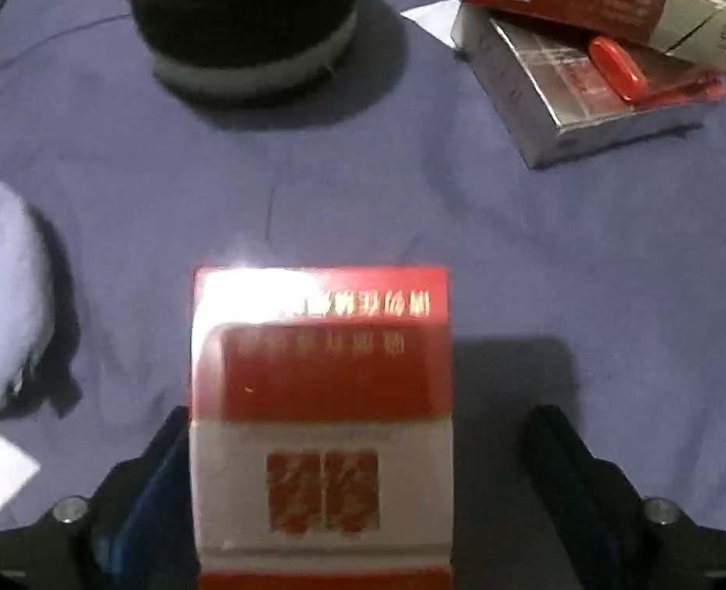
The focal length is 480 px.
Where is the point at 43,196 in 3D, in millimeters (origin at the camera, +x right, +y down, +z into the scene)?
(-105, -32, 131)

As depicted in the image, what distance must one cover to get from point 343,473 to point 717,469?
0.141 metres

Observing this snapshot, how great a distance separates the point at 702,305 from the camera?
138 millimetres

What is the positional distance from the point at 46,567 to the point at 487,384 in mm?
113

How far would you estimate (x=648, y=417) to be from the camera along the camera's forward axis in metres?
0.130

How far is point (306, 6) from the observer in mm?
101

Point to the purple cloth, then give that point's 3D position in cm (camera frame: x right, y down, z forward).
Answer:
[565,239], at (6.2, -1.7, 13.8)

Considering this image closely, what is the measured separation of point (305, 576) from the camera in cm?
6.9

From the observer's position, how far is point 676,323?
136mm

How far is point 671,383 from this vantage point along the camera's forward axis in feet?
0.434

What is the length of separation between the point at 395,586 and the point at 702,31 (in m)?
0.169

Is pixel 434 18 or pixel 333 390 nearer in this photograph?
pixel 333 390

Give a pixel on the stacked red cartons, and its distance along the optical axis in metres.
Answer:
(596,23), 0.114 metres

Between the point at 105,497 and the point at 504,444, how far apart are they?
0.100 meters

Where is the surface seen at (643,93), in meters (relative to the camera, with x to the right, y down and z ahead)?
(0.084, -0.060, 0.118)

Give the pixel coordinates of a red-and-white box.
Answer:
(321,460)

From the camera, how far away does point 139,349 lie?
12.2cm

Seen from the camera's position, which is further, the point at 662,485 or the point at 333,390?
the point at 662,485

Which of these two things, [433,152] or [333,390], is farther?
[433,152]

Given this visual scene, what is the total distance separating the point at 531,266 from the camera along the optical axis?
0.136m
